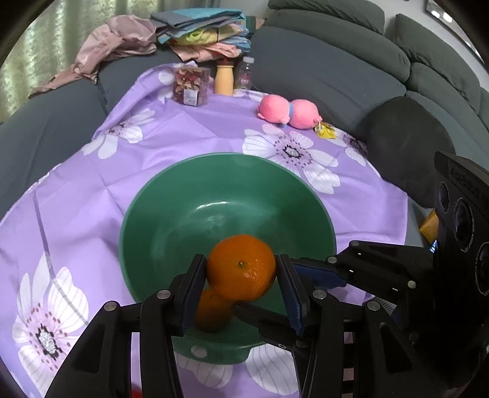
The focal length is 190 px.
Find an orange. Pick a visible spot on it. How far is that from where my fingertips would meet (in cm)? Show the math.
Where the fingertips would meet: at (243, 259), depth ≈ 13.1 cm
Orange: at (241, 267), depth ≈ 10.0 cm
Ahead = object depth - fingertip depth = 10.0 - 13.1 = -3.1 cm
Right of the fingertips ≈ -0.1 cm
Down from the fingertips ≈ -0.4 cm
Straight-line distance = √(ahead² + right² + down²) = √((-3.1)² + (-0.1)² + (-0.4)²) = 3.1 cm
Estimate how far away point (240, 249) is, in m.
0.106
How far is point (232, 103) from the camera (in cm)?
53.0
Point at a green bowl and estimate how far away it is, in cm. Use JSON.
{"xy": [201, 200], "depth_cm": 24.5}
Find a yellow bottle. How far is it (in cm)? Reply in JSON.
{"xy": [225, 79], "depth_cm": 53.2}
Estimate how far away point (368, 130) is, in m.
0.454
